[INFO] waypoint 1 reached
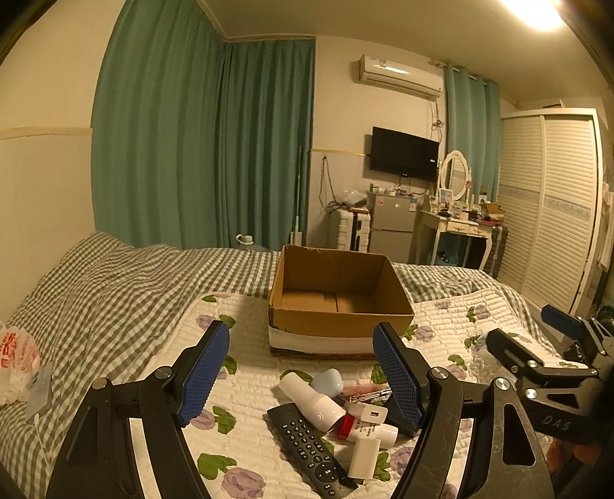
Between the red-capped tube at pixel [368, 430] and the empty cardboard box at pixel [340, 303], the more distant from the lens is the empty cardboard box.
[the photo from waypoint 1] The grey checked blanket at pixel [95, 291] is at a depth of 0.37 m.
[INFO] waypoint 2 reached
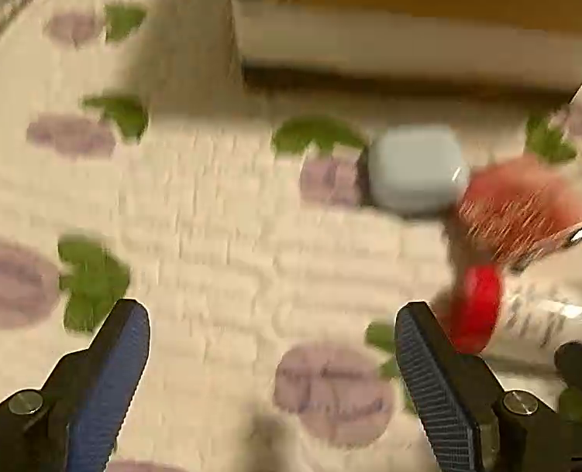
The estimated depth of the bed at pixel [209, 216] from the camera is 0.21 m.
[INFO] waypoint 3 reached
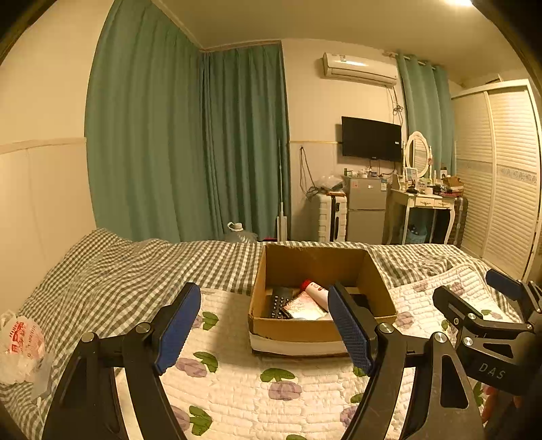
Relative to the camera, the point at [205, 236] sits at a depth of 2.22 m.
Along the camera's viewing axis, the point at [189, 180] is 1.83 m out.
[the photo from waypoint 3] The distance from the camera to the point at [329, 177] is 1.87 m.
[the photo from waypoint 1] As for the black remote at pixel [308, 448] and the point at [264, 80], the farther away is the point at [264, 80].
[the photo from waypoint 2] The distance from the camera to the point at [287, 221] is 0.22 m.
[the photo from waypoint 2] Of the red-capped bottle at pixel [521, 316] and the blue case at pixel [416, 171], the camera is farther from the blue case.
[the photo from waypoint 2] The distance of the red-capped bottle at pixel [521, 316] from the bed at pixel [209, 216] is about 0.14 m.
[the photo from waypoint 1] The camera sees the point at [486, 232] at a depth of 1.90 m.
